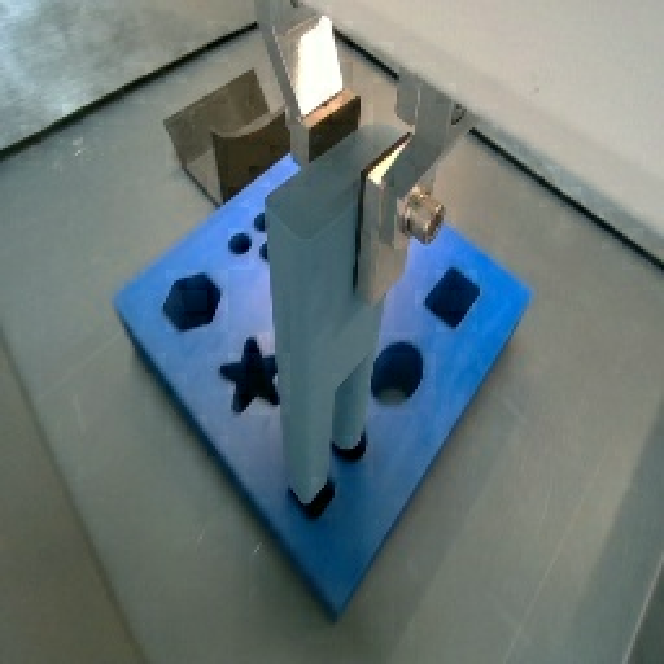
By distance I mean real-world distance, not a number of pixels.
Distance (the spot at column 408, row 338, the spot at column 216, row 512): 6.4 in.
the spot at column 42, row 146 vs the spot at column 566, row 545 depth delta: 7.2 in.
the spot at column 566, row 545 / the spot at column 540, row 304 distance: 6.5 in.
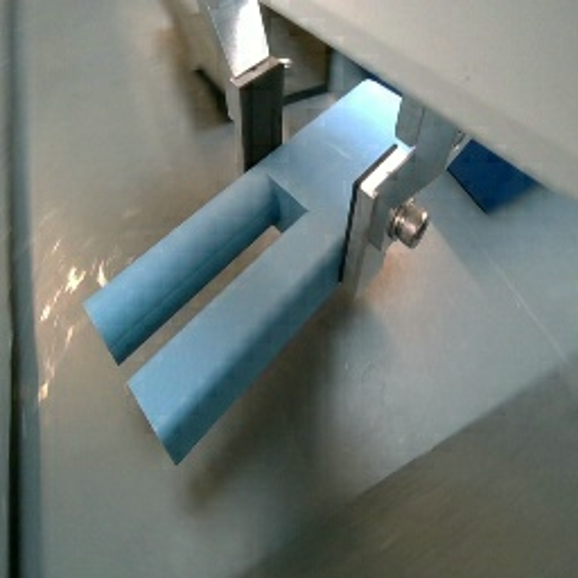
Distance (the spot at column 301, row 344, the spot at column 276, row 459): 1.8 in.
the spot at column 509, row 398 / the spot at column 554, row 475 distance: 2.2 in.
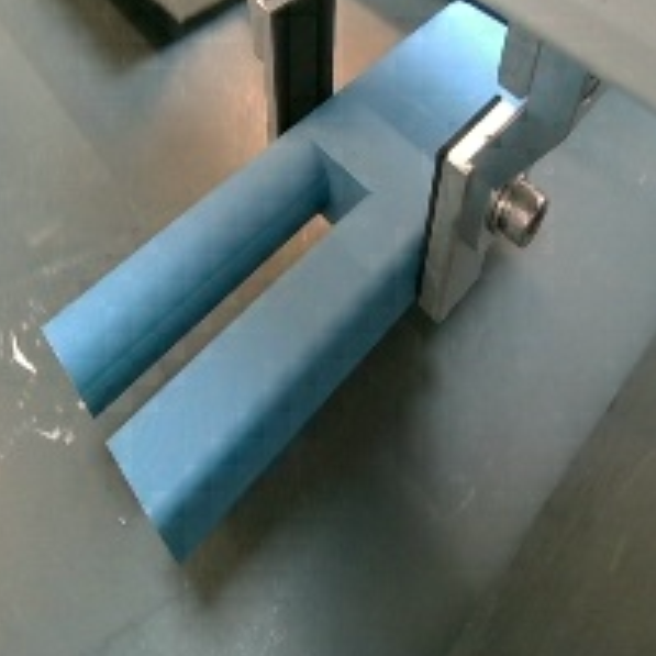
Distance (the spot at column 169, row 295, the spot at column 113, row 469): 1.9 in.
the spot at column 199, row 624 / the spot at column 301, row 453 distance: 1.7 in.
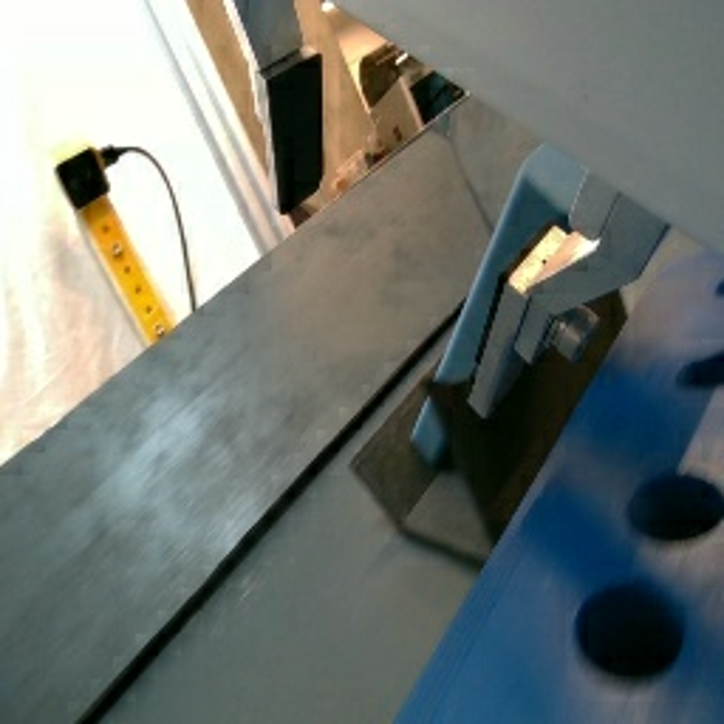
Distance (the spot at column 202, row 360, the spot at column 544, row 476): 14.6 in.
the spot at column 329, row 275 / the spot at column 32, row 128 distance: 13.7 in.
